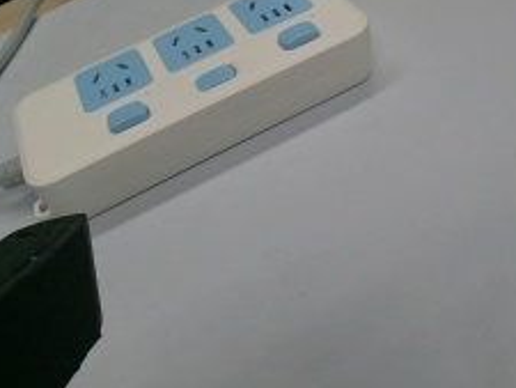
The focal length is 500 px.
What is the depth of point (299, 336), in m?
0.173
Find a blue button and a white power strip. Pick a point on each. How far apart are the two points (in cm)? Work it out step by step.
Blue button: at (296, 35), depth ≈ 22.0 cm
White power strip: at (122, 125), depth ≈ 21.0 cm
Gap across the image ≈ 8.4 cm
Depth gap = 22.0 - 21.0 = 1.0 cm
Distance = √(gap across the image² + depth gap²) = √(8.4² + 1.0²) = 8.5 cm
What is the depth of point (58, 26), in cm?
33.6
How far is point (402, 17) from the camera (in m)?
0.264
